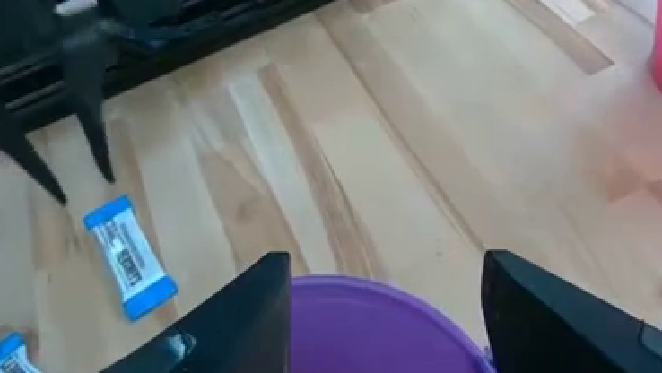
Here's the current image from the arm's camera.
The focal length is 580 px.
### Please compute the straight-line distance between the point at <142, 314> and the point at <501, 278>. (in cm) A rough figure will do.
32 cm

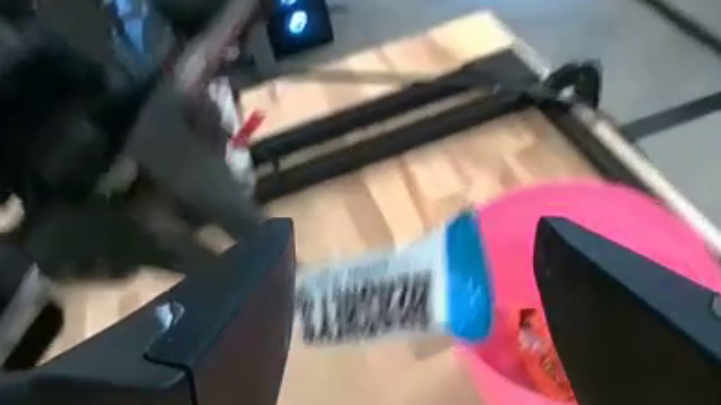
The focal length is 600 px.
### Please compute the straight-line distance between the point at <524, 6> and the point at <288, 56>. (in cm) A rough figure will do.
90 cm

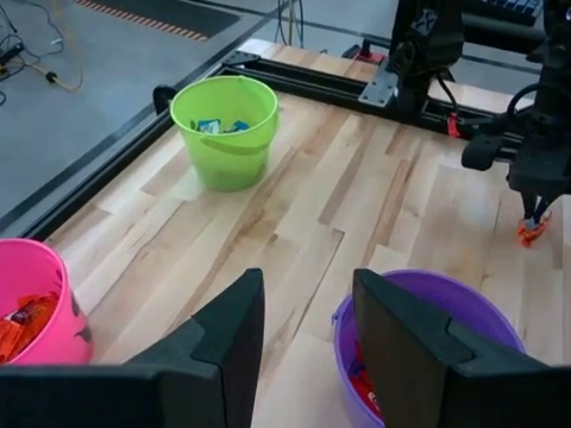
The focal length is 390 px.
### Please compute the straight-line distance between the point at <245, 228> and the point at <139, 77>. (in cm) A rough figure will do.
229 cm

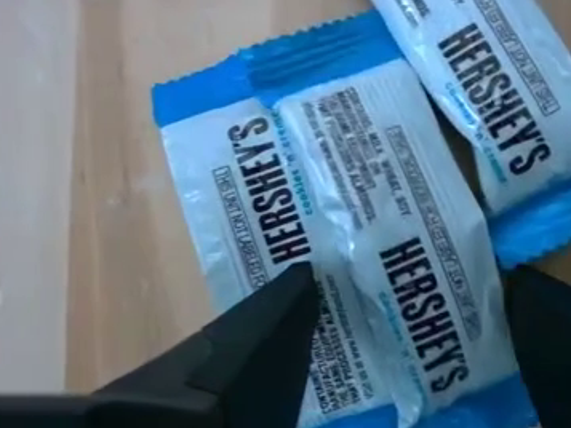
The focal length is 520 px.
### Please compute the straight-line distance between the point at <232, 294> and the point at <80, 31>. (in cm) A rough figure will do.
7 cm

